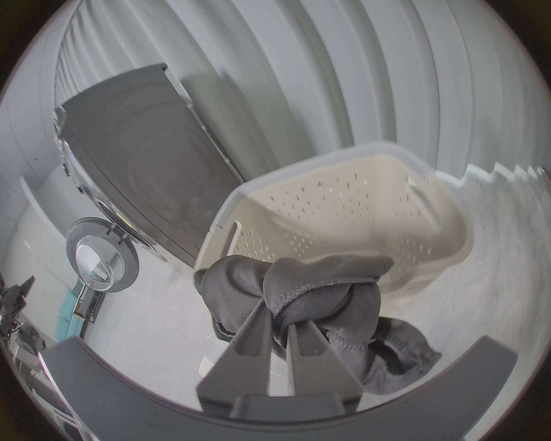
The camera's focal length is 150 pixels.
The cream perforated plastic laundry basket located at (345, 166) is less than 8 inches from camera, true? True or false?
False.
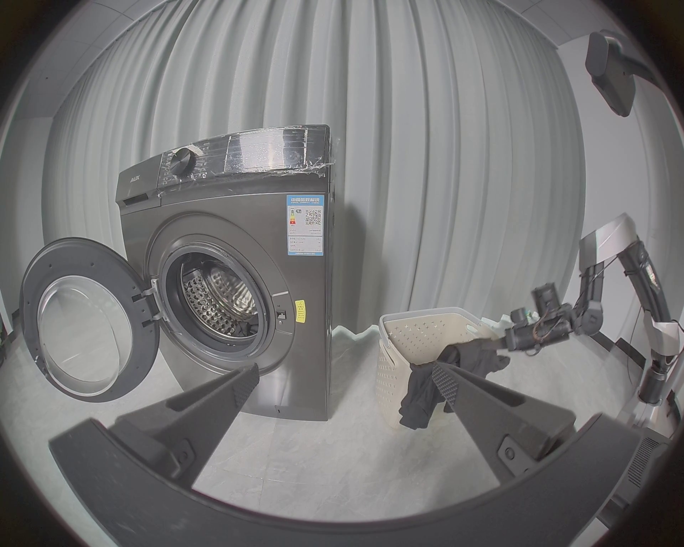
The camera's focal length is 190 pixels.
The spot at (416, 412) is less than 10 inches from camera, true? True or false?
False.
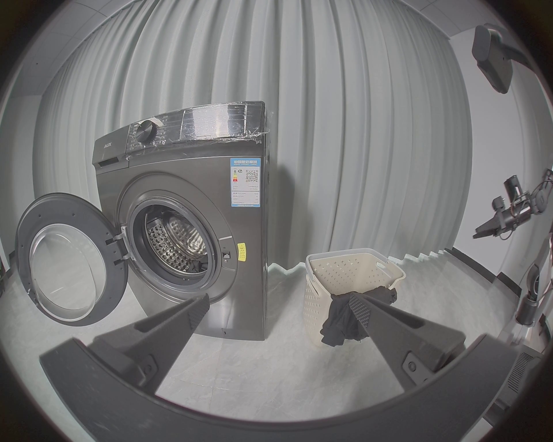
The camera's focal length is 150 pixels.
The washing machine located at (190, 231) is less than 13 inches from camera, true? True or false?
False.
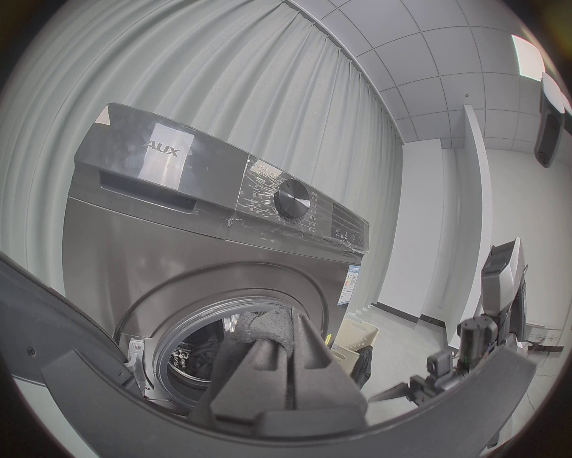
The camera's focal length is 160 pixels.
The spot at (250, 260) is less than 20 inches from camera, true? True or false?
True.
